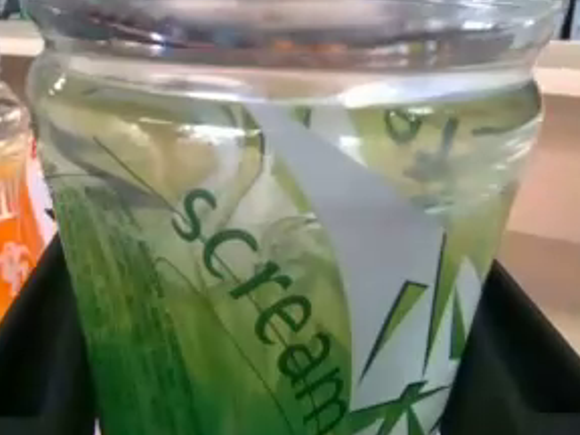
From where the picture was taken, the green-label bottle located at <296, 264> is about 75 mm away.
The range from the camera to the spot at pixel <223, 326> is 78 mm.
In camera coordinates, the spot at pixel <556, 259> has a depth of 627 mm.
The z-distance from the camera to the spot at pixel <98, 405> is 95 mm.
The camera is separated from the spot at pixel <467, 223> by 82 mm.
The 3D distance between the green-label bottle located at <296, 264> and the spot at pixel <330, 312> comes to 8 mm.
Straight-line distance, the spot at pixel <140, 342> to the spot at pixel <98, 405>: 20 mm.
The depth of the spot at pixel <140, 342> is 82 mm.
